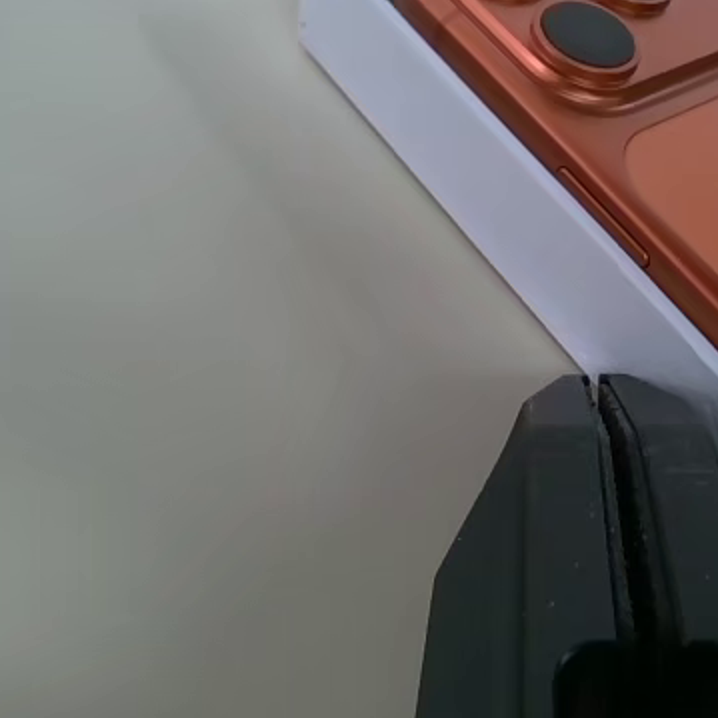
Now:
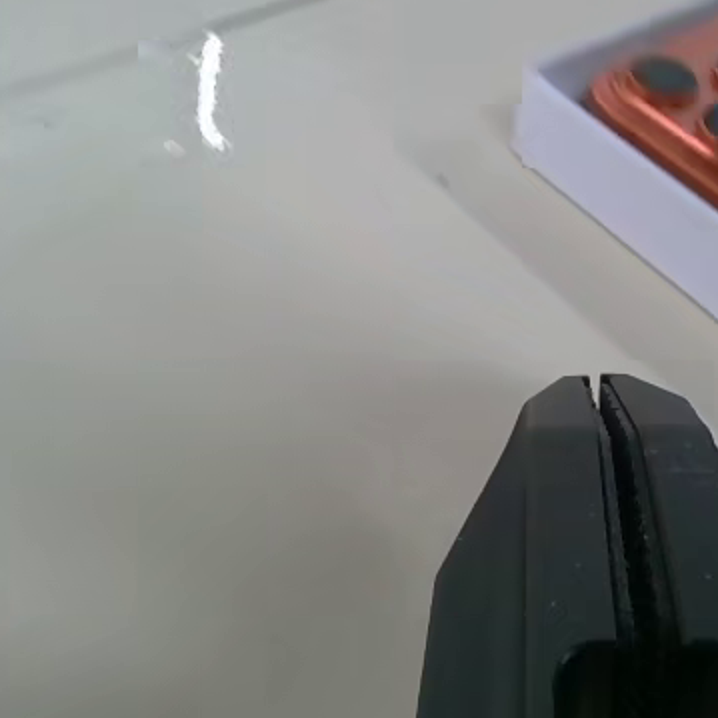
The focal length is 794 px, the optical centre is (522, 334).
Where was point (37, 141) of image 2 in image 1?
out of view
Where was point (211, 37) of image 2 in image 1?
out of view
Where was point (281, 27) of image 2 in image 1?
out of view
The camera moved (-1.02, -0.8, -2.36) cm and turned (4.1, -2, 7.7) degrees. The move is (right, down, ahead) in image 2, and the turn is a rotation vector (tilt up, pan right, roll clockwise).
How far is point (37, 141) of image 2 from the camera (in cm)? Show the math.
Same point in image 1: out of view, so can't triangulate
Depth ≈ 15.7 cm
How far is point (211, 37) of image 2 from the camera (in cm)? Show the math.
Same point in image 1: out of view, so can't triangulate
Depth ≈ 18.8 cm
